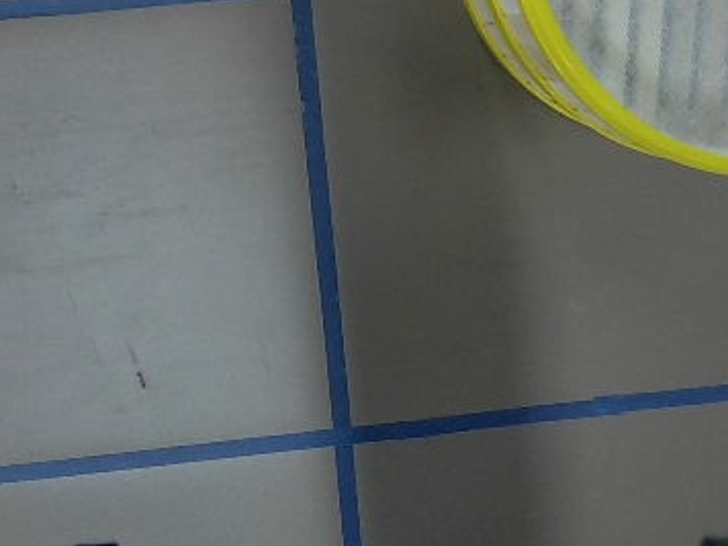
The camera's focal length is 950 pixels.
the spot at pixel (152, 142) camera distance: 46.5 cm
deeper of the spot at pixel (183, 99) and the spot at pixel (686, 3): the spot at pixel (183, 99)
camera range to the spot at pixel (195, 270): 48.4 cm
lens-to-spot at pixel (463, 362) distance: 50.9 cm
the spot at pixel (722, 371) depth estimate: 52.3 cm
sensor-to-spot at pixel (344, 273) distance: 49.1 cm
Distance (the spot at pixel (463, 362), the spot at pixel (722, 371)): 14.3 cm
